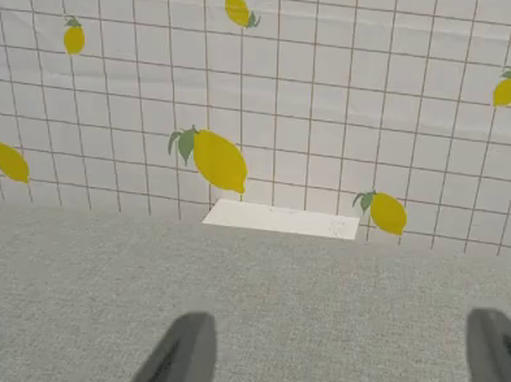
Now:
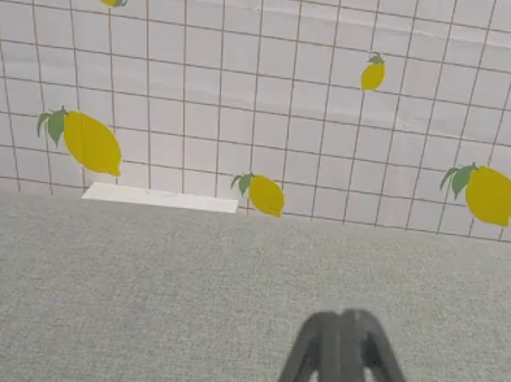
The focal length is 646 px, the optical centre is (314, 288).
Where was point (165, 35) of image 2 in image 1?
[295, 54]
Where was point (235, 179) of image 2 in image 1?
[358, 197]
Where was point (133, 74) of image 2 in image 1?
[262, 93]
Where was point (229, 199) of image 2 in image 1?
[350, 217]
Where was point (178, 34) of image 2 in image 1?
[308, 53]
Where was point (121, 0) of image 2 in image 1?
[254, 21]
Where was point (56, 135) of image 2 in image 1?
[186, 154]
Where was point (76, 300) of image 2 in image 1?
[247, 342]
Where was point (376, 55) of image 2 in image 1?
[510, 70]
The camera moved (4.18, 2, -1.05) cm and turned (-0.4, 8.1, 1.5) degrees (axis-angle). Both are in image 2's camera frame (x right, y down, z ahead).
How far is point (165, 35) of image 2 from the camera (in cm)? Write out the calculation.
In image 1: (295, 54)
Lens distortion: small
Corrected for the turn = (295, 54) rotated by (0.4, -8.1, -1.5) degrees = (196, 47)
Disparity in x = 196 - 165 = 31 px
Pixels from centre = 196 - 314 = -118 px
Depth = (focal length × move right - pixels from centre × move ahead) / disparity = (646 × 4.18 - (-118) × (-1.05)) / 31 = (2700.28 - 123.9) / 31 = 2576.38 / 31 = 83.1 cm
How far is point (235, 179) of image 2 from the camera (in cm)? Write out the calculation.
In image 1: (358, 197)
Lens distortion: small
Corrected for the turn = (358, 197) rotated by (0.4, -8.1, -1.5) degrees = (264, 192)
Disparity in x = 264 - 235 = 29 px
Pixels from centre = 264 - 314 = -50 px
Depth = (focal length × move right - pixels from centre × move ahead) / disparity = (646 × 4.18 - (-50) × (-1.05)) / 29 = (2700.28 - 52.5) / 29 = 2647.78 / 29 = 91.3 cm
